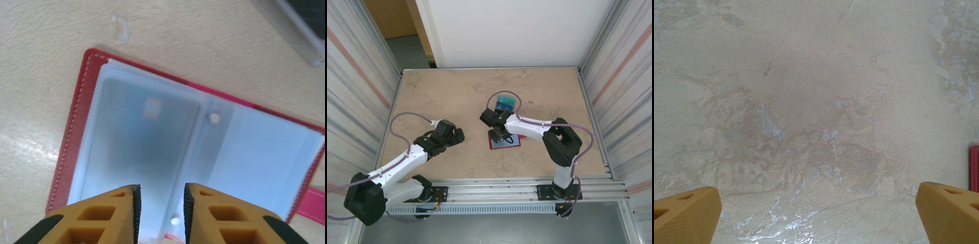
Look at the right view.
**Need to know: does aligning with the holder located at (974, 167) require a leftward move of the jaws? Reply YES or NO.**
NO

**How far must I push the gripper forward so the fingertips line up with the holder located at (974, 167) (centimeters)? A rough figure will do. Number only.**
10

